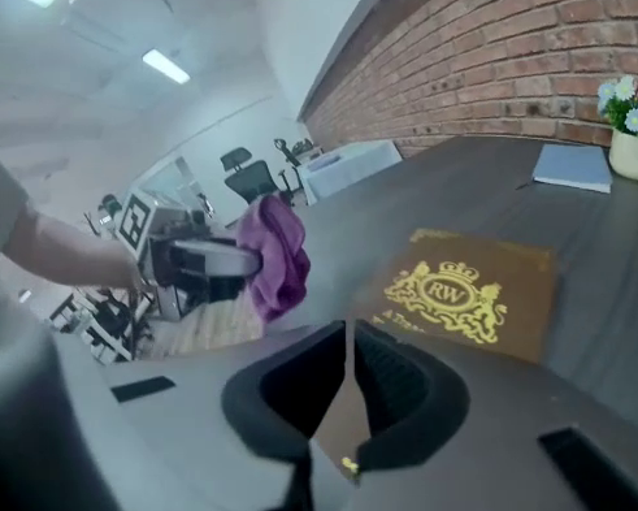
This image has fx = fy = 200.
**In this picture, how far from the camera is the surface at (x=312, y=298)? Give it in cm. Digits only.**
28.4

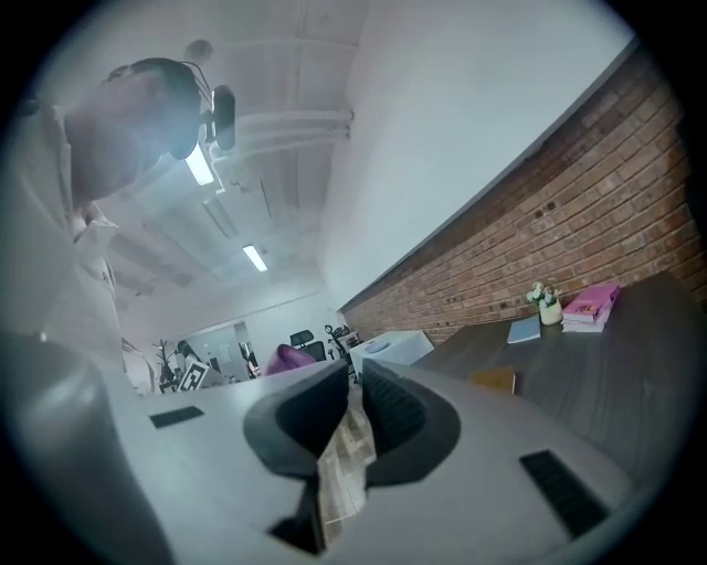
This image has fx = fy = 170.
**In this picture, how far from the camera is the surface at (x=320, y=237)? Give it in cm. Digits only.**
375.7

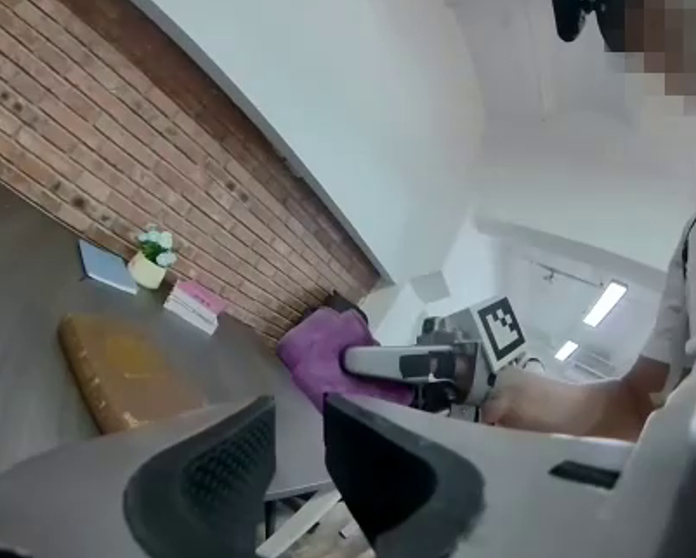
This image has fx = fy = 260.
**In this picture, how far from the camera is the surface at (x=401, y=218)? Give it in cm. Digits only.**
150.1

